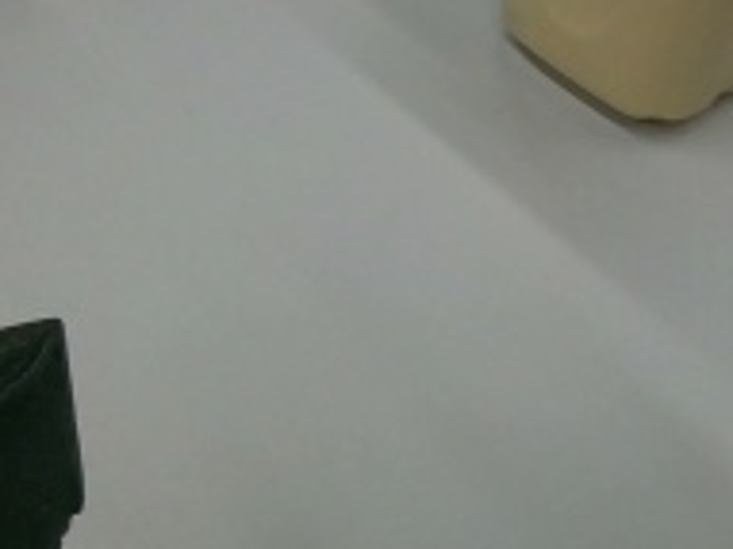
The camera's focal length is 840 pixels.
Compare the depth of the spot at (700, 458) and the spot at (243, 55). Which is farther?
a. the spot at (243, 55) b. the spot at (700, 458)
a.
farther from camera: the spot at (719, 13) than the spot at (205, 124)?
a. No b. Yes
a.
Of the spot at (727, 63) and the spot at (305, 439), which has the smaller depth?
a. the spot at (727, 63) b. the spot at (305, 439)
b.
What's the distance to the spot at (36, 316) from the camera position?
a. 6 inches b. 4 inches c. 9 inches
c.
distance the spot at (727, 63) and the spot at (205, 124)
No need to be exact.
6 inches
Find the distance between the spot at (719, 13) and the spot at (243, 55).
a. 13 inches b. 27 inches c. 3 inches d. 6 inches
d.
